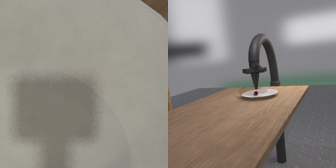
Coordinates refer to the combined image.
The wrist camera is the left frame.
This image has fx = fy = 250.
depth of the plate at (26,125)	15.5 centimeters
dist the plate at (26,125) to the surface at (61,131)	2.3 centimeters
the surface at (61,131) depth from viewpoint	15.9 centimeters
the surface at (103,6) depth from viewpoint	14.4 centimeters
